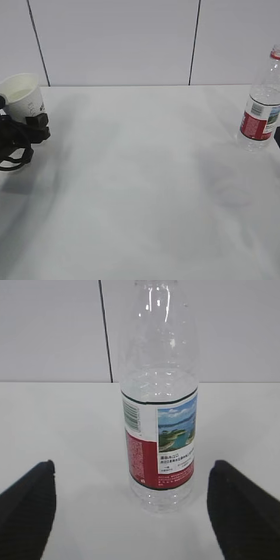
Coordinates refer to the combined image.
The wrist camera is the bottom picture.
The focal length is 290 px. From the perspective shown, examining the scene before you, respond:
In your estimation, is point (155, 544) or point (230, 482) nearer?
point (230, 482)

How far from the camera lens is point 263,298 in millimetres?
415

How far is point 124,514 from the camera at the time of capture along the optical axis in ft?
0.944

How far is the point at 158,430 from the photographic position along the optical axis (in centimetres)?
22.7

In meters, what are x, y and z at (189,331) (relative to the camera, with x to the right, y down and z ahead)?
(0.077, -0.137, 0.453)

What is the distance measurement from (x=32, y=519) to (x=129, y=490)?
0.226m

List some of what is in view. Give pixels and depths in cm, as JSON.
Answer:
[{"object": "bottle", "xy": [160, 415], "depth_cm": 21.9}]

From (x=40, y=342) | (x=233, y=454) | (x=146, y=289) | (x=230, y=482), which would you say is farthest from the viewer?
(x=40, y=342)

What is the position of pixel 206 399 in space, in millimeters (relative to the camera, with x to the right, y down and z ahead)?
(103, -32, 456)

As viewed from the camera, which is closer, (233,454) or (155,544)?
(155,544)

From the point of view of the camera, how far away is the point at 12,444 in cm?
39.0

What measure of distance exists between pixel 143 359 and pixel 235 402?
0.900 feet

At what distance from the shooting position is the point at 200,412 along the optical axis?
0.427 metres

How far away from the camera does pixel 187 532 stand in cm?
26.8

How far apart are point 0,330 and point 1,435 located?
19.7cm

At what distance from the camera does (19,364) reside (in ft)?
1.717

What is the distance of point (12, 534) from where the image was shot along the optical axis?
7.9cm

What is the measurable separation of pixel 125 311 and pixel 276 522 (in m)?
0.422
